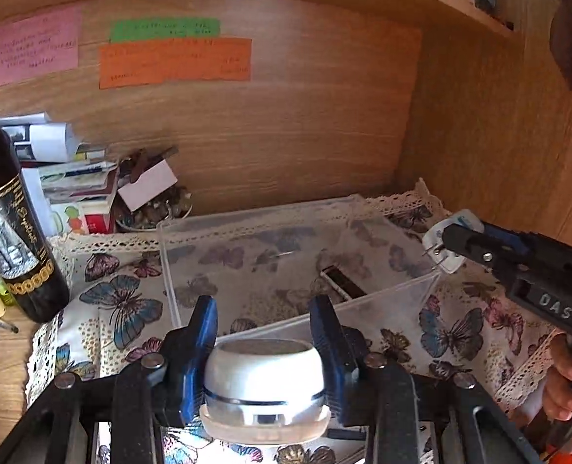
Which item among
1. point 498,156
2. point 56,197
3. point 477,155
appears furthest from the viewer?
point 477,155

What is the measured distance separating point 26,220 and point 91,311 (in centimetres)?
11.5

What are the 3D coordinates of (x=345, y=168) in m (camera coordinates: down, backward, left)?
(-0.116, -0.539, -0.109)

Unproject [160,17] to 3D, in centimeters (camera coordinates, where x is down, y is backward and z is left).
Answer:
(-27.2, -28.6, 15.4)

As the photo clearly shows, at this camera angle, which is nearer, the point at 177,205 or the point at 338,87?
the point at 177,205

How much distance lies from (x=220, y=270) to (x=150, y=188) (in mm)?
133

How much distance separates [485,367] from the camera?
0.795 feet

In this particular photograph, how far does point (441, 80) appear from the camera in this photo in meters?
0.424

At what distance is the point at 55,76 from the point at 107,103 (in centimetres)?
8.9

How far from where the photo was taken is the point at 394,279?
1.229 ft

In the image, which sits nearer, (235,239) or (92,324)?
(92,324)

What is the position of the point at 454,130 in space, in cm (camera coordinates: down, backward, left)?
(-16.7, -42.9, -28.5)

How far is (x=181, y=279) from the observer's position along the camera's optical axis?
0.330 metres

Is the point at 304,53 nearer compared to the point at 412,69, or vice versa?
the point at 304,53

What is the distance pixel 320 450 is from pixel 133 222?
32.1 centimetres

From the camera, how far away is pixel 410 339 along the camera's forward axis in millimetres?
296

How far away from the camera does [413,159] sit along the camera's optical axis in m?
0.533

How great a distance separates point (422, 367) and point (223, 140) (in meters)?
0.392

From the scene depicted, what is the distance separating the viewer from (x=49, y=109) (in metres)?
0.286

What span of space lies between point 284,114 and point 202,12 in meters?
0.199

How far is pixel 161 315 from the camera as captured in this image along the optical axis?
11.00 inches

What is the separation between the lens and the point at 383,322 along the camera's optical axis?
1.028 ft

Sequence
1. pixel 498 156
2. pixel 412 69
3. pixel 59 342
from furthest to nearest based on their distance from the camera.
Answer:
pixel 412 69, pixel 498 156, pixel 59 342
